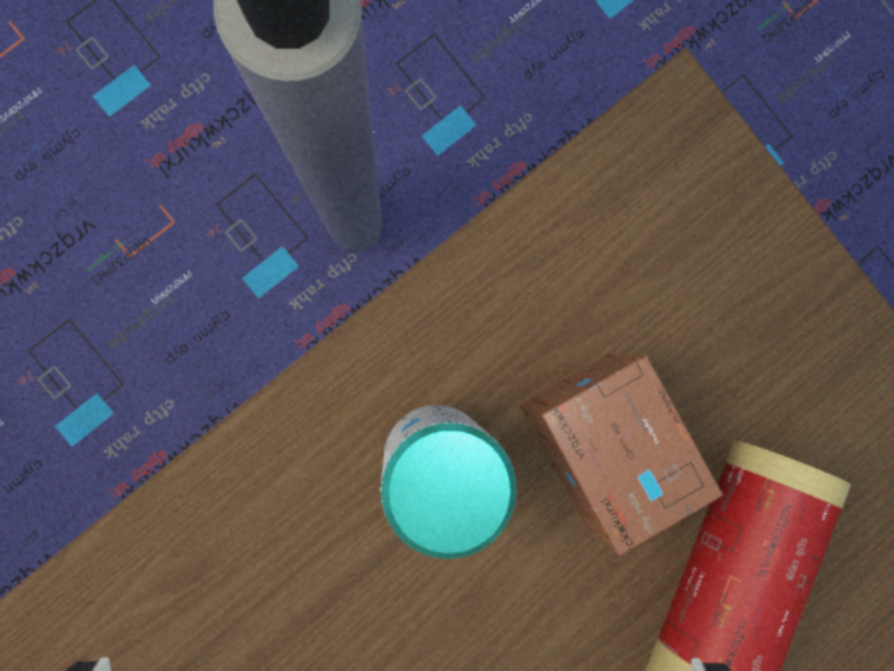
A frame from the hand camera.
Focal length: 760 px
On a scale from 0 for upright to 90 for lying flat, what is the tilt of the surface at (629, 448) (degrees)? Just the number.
90
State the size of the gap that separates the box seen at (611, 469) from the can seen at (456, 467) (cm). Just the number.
3.0
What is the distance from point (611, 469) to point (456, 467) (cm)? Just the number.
10.0
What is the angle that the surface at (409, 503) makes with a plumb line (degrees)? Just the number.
90
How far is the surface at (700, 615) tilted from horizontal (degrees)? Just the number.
56
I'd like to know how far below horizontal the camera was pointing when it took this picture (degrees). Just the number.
86
